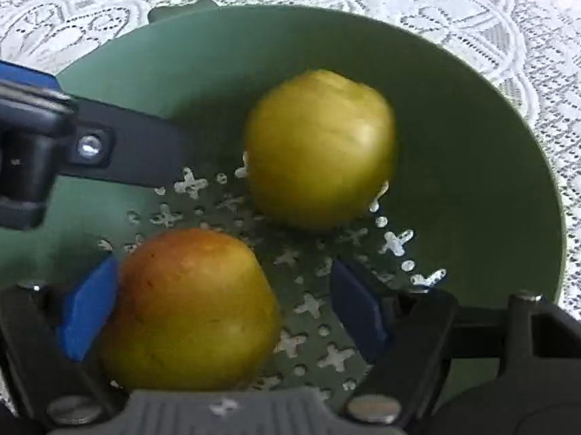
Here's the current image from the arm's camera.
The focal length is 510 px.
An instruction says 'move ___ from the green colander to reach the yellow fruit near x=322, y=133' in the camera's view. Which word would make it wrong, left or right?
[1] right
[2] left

1

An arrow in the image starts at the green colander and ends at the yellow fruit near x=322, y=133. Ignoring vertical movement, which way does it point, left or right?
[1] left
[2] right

1

